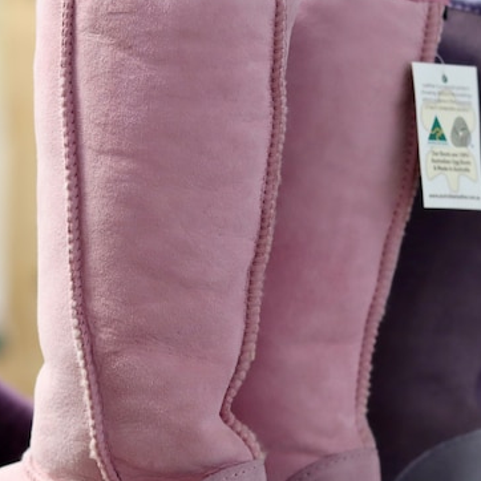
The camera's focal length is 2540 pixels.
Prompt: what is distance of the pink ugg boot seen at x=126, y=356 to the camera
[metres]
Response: 1.39

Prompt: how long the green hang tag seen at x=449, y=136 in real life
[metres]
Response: 0.09

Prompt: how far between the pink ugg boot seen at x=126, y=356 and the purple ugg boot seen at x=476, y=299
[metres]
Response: 0.31

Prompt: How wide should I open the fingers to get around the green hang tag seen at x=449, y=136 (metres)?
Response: 0.04

